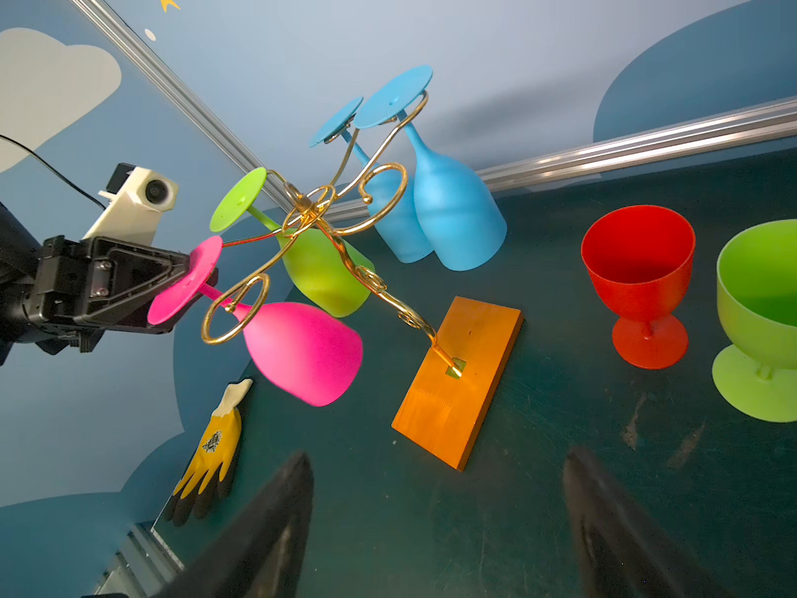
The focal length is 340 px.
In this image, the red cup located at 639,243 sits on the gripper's right.
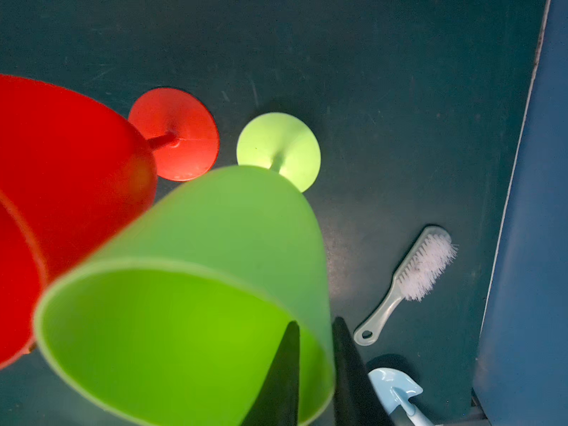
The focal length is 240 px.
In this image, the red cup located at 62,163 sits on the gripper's left.
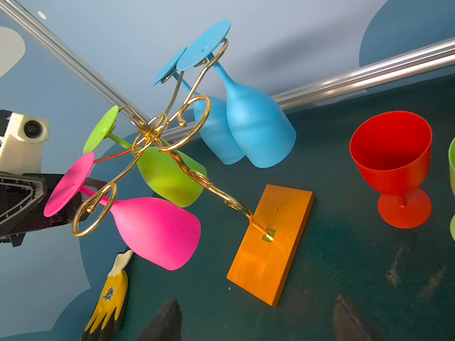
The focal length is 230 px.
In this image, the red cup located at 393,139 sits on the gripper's right.
